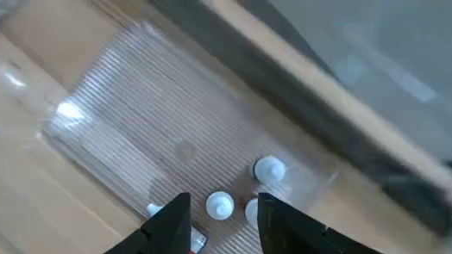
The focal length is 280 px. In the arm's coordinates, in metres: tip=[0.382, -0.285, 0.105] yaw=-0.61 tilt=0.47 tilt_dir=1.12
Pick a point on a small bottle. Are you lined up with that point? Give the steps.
Small bottle: at (219, 203)
Spot straight below the gripper: (222, 194)
Gap right in the image ≈ -0.002 m
Gap up in the image ≈ -0.008 m
Image right, in the arm's axes = (cos(yaw), sin(yaw)) = (cos(-0.61), sin(-0.61)) = (0.820, -0.573)
Image up, in the arm's axes = (-sin(yaw), cos(yaw)) = (0.573, 0.820)
Move = gap right × image right + gap up × image up = -0.002 × (0.820, -0.573) + (-0.008) × (0.573, 0.820) = (-0.006, -0.005) m
New position = tip + move = (0.382, -0.285) + (-0.006, -0.005) = (0.376, -0.290) m
Length of the move = √((-0.006)² + (-0.005)²) = 0.008 m
Lined up (within 0.02 m)? 0.008 < 0.02, so yes
